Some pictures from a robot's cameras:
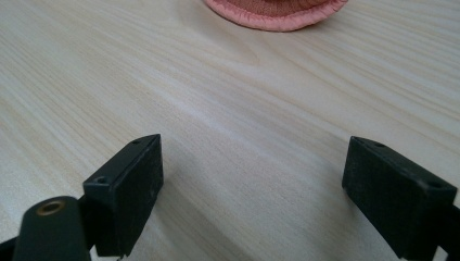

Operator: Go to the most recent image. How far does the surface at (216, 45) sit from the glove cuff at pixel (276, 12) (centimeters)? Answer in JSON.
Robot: {"answer_cm": 4.4}
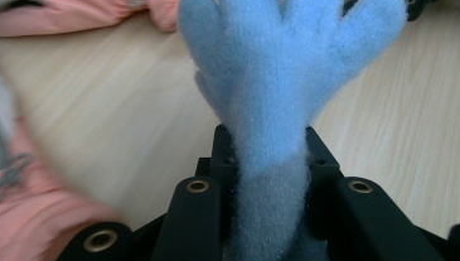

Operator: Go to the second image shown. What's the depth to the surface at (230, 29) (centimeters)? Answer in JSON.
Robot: {"answer_cm": 9.0}
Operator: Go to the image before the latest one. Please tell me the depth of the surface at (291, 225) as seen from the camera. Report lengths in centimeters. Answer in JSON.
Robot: {"answer_cm": 9.5}
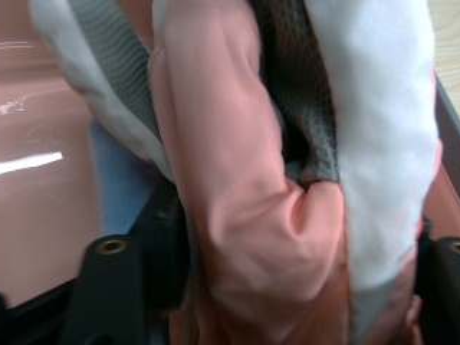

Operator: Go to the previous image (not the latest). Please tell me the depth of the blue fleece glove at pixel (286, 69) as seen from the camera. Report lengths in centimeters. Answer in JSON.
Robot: {"answer_cm": 8.5}
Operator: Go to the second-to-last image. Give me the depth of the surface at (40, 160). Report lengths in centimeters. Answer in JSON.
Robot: {"answer_cm": 14.9}
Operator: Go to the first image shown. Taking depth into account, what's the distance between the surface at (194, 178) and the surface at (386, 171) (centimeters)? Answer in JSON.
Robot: {"answer_cm": 7.2}
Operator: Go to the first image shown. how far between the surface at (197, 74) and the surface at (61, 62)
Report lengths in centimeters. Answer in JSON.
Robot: {"answer_cm": 8.1}
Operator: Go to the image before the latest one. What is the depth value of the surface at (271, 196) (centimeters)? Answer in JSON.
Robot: {"answer_cm": 7.6}
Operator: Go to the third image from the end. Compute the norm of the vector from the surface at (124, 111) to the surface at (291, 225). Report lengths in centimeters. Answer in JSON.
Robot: {"answer_cm": 9.6}
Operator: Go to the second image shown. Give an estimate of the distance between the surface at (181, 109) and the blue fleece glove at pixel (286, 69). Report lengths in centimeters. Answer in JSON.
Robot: {"answer_cm": 12.5}
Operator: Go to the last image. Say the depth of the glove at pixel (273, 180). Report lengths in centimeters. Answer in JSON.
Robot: {"answer_cm": 6.6}
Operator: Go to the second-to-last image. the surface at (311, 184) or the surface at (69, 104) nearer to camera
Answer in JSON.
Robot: {"answer": "surface at (311, 184)"}
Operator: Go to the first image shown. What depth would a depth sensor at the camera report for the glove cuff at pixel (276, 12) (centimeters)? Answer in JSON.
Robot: {"answer_cm": 14.8}
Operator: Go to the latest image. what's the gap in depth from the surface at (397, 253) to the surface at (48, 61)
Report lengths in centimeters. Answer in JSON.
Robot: {"answer_cm": 8.7}
